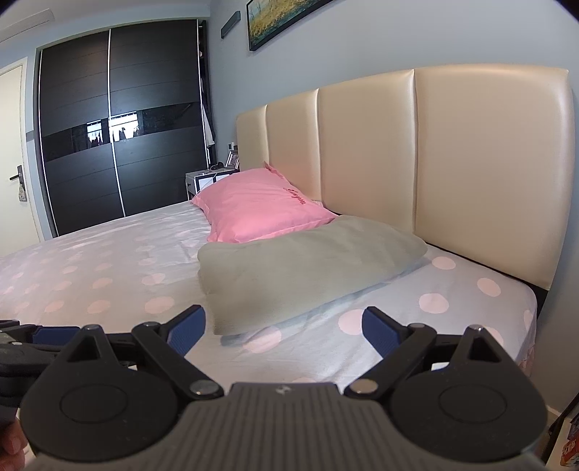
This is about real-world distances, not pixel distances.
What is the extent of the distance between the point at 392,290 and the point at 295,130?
90.6cm

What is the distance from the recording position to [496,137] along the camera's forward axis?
476 mm

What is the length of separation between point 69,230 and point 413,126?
2.745 metres

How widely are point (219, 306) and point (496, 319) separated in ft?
1.841

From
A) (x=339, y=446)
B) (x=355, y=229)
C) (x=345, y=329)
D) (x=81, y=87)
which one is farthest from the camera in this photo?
(x=81, y=87)

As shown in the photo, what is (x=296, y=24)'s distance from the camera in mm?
1068

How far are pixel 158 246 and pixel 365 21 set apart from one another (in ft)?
3.909

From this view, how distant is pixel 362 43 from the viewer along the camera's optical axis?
810mm

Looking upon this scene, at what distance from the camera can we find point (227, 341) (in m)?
0.475

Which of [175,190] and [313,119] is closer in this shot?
[313,119]

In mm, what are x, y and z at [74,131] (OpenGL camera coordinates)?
(-1927, 1025, -1749)

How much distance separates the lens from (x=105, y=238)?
113.5 cm

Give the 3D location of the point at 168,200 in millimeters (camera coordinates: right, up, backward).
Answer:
(-1126, 415, -2403)

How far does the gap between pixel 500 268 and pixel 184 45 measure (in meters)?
2.901

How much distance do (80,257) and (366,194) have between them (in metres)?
1.186

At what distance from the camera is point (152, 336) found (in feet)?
0.262

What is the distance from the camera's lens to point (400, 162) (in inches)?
30.24

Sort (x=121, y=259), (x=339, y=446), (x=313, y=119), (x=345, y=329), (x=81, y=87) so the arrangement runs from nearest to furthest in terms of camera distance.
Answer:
(x=339, y=446) → (x=345, y=329) → (x=121, y=259) → (x=313, y=119) → (x=81, y=87)

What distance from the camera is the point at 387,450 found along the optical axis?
0.119 ft

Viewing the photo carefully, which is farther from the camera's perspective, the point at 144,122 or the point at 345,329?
the point at 144,122

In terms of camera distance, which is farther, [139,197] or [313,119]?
[139,197]

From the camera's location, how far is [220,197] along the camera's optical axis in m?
1.116

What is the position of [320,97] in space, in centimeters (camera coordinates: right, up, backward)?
(13.9, 59.3, -98.1)
